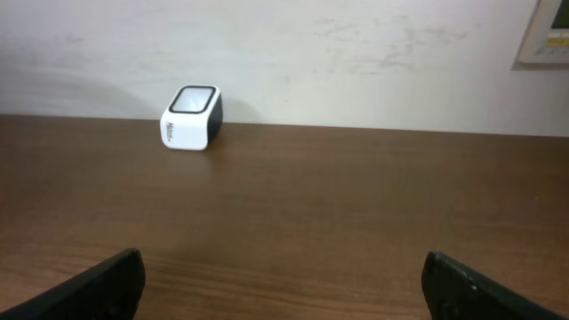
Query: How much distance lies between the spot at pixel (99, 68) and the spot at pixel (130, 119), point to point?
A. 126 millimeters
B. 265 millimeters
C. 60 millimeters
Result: A
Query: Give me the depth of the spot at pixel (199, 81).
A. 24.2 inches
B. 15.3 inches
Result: A
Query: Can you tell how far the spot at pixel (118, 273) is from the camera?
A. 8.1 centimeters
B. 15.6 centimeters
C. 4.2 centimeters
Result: A
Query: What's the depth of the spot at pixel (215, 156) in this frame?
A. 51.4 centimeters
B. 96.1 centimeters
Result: A
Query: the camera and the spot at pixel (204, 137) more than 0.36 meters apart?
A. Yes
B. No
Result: A
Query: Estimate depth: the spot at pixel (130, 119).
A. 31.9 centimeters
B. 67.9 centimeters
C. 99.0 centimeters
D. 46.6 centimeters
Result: B
